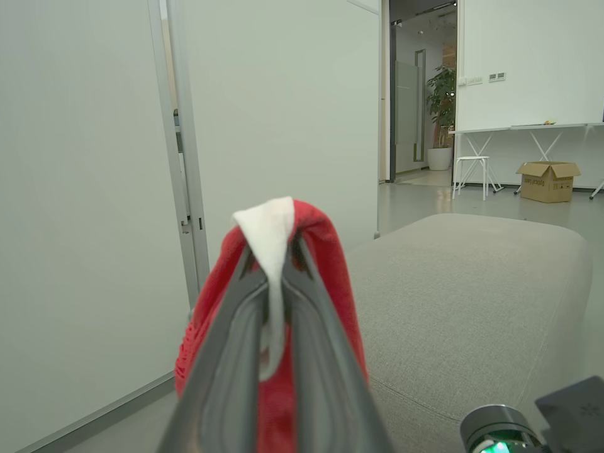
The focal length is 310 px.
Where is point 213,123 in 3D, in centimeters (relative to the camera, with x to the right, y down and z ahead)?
(-24.9, -29.2, 84.2)

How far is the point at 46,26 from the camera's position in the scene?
52.9 cm

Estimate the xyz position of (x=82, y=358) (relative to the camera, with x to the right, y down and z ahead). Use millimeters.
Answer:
(-518, 316, 672)

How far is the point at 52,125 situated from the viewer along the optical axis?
1.858ft

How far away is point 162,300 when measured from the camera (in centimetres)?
80.5

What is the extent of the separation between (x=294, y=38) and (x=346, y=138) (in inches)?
17.24

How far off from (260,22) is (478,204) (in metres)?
2.718

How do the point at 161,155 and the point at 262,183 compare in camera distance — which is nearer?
the point at 161,155

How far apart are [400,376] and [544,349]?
251 mm

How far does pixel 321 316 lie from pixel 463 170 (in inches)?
154.37

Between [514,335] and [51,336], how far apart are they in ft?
2.994

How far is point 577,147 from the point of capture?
9.380 ft

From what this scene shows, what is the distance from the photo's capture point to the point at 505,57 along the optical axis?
2.941 meters

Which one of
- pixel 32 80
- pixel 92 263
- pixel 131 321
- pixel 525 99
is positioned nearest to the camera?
pixel 32 80

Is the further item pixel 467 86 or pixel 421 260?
pixel 467 86

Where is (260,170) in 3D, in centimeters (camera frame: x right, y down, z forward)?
(-13.5, -18.1, 98.7)

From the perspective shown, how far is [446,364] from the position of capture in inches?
19.02

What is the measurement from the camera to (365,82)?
132.7 centimetres

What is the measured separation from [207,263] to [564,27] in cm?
346.4

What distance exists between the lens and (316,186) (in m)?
1.198

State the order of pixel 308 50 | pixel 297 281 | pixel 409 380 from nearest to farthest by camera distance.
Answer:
pixel 297 281, pixel 409 380, pixel 308 50

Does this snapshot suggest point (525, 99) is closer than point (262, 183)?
No

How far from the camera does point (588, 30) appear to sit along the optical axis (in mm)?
2512
